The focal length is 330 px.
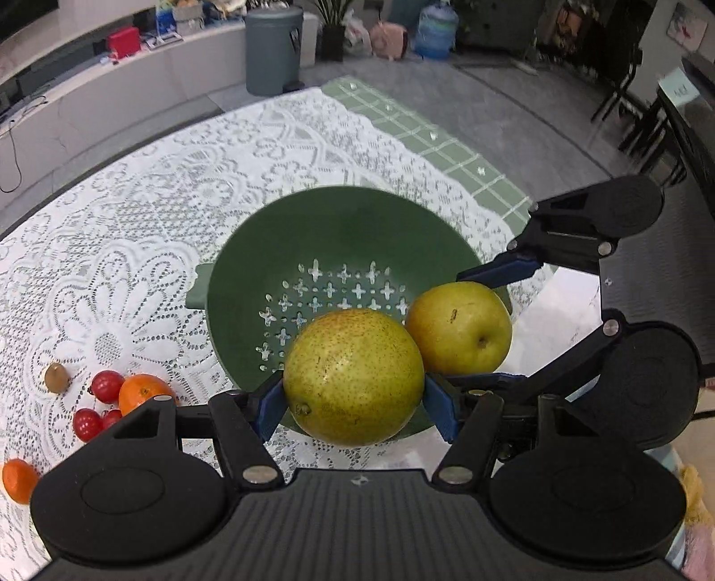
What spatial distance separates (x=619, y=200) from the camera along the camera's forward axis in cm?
12.0

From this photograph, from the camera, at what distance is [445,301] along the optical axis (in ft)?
0.571

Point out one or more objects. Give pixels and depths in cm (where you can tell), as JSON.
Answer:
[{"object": "large speckled yellow-green pear", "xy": [353, 376], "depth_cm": 11.8}, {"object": "orange mandarin", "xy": [143, 391]}, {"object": "dark green round plastic colander", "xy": [250, 285], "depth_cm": 25.2}, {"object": "green checked cloth", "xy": [429, 138], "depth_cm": 46.7}, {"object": "small brown kiwi", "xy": [57, 378]}, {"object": "white lace tablecloth", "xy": [148, 214]}]

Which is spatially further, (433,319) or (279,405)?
(433,319)

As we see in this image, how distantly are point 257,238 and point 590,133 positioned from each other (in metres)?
2.536

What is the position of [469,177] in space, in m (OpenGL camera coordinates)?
(0.155, 0.171, -0.430)

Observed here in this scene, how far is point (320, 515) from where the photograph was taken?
49 millimetres

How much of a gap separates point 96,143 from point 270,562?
1.621 m

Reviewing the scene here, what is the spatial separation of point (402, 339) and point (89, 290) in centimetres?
32.9

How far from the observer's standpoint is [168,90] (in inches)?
41.91

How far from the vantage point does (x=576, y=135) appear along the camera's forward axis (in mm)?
1628

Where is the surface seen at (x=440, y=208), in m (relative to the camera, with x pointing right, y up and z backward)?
(0.099, 0.110, -0.386)

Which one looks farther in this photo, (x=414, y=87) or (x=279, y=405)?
(x=414, y=87)

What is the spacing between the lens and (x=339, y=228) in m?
0.282

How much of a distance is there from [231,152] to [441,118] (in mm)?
1250

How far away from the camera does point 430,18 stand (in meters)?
1.568

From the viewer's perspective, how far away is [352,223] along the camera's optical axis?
281 millimetres

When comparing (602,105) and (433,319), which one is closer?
(433,319)
